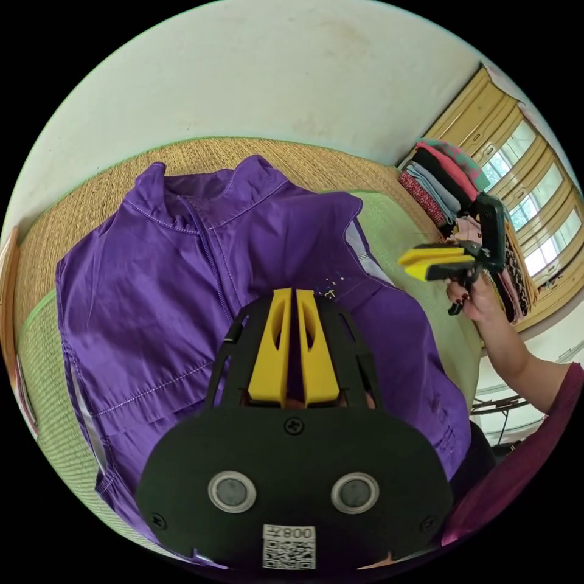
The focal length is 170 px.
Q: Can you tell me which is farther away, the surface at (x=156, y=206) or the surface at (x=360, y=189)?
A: the surface at (x=360, y=189)
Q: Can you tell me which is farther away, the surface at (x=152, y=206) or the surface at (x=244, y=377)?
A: the surface at (x=152, y=206)
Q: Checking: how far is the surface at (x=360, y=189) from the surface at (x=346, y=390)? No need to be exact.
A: approx. 74 centimetres
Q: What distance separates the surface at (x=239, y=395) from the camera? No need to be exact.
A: approx. 6 centimetres
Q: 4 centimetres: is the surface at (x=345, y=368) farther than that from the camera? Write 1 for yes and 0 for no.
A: 1
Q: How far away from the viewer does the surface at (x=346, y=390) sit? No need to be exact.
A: approx. 6 centimetres
